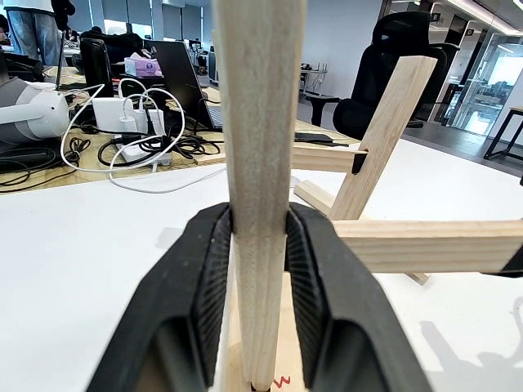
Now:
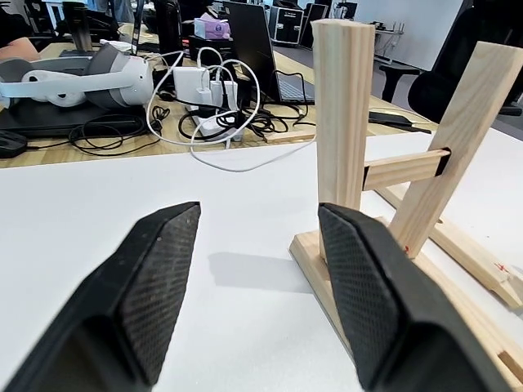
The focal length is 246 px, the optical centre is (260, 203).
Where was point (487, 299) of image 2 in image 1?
[402, 279]
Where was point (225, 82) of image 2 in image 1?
[149, 111]
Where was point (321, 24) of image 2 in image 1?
moved
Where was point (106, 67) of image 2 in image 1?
[11, 100]
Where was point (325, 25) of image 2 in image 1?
moved
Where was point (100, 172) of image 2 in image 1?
out of view
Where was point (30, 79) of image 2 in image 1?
out of view
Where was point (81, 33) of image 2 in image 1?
out of view
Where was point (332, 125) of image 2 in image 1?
moved
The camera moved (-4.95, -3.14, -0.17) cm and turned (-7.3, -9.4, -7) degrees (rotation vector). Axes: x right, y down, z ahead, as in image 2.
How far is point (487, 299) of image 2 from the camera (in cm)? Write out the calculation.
Same point in image 1: (402, 279)
Lens distortion: small
Without the rotation = (402, 279) rotated by (7.3, 9.4, 7) degrees = (445, 273)
Parallax in x = 445 - 487 = -42 px
Pixels from centre = 445 - 260 = 185 px
Depth = (focal length * move right - pixels from centre * move ahead) / parallax = (246 * (-4.95) - 185 * (-0.17)) / (-42) = (-1217.7 - (-31.45)) / (-42) = -1186.25 / (-42) = 28.2 cm
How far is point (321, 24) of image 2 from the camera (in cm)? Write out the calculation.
Same point in image 1: it moved, so can't triangulate
Depth by eye: about 13.5 cm
